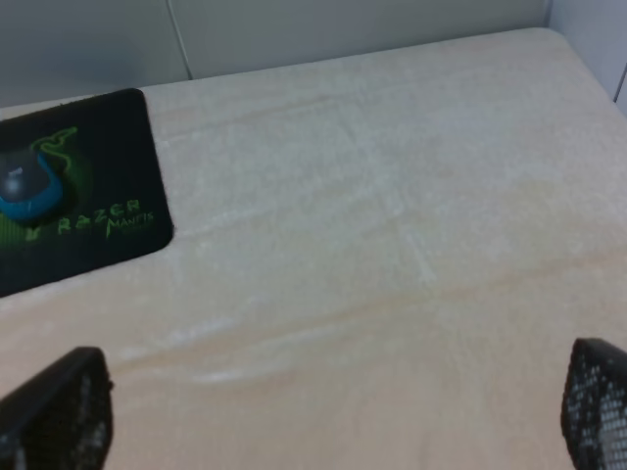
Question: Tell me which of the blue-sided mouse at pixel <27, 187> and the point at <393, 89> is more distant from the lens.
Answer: The point at <393, 89>.

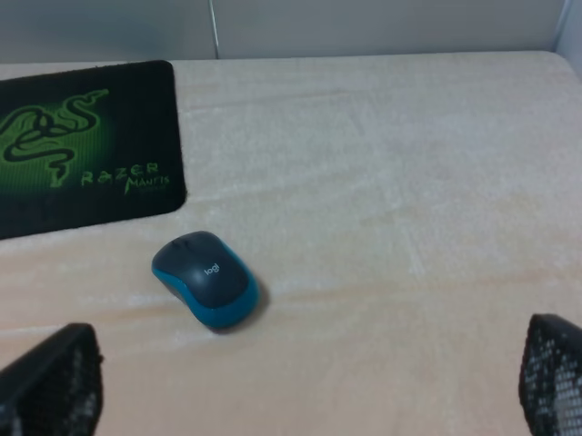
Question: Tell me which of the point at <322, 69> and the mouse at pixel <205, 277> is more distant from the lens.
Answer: The point at <322, 69>.

